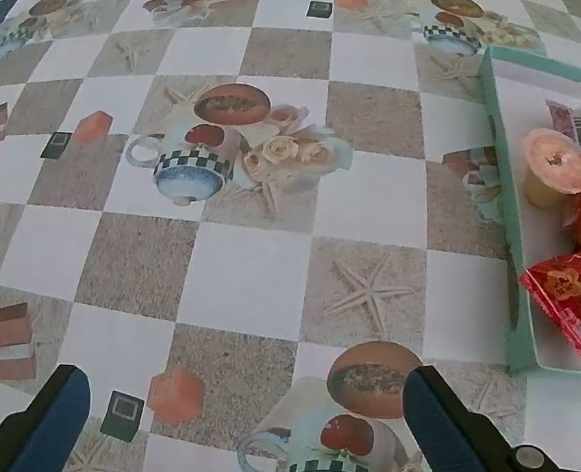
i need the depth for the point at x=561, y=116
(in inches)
9.5 in
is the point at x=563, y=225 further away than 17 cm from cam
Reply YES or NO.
YES
